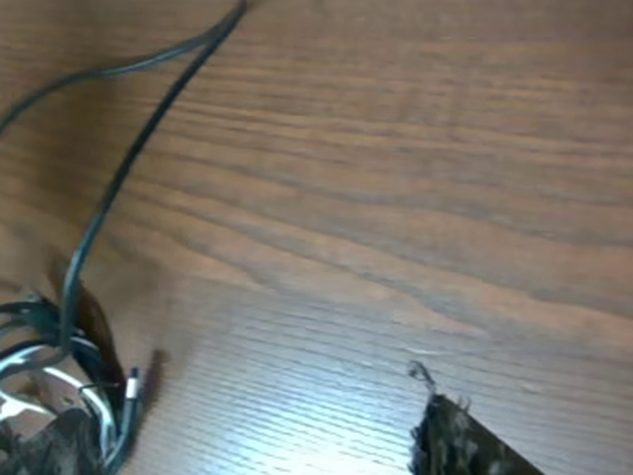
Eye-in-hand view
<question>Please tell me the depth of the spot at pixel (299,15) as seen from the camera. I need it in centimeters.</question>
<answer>30.3 cm</answer>
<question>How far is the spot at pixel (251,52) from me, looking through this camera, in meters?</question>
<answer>0.311 m</answer>
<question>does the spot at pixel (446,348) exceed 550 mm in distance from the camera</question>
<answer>no</answer>
